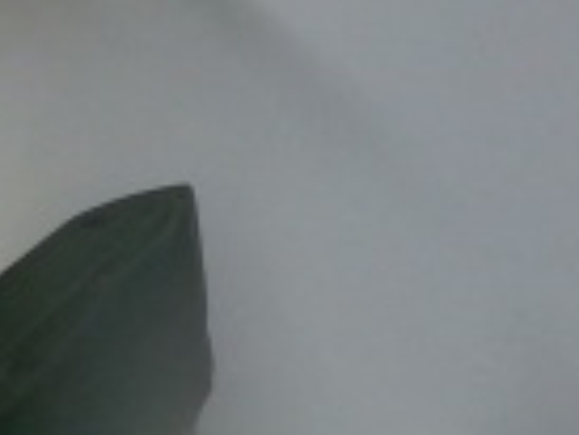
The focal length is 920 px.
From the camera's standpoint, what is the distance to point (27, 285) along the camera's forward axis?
2.89 inches

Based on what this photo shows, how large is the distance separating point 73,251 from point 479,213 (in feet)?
0.489

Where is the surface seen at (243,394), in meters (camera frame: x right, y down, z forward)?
(-0.008, 0.036, 0.196)

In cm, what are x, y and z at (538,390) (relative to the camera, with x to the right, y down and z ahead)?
(4.8, 3.4, 17.4)

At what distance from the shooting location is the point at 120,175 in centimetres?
25.9

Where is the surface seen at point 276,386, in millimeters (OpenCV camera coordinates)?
(-1, 34, 194)

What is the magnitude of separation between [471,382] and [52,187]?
13.2 centimetres

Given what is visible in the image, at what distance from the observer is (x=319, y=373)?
0.193 m

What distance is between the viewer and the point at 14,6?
13.57 inches

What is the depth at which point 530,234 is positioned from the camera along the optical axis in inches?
8.04

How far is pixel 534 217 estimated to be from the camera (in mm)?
207

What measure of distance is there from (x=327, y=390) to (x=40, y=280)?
0.404 feet

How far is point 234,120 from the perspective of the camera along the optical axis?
0.869 ft

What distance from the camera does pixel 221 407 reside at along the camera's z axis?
195 millimetres

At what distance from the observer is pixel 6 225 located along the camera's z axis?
0.839 feet
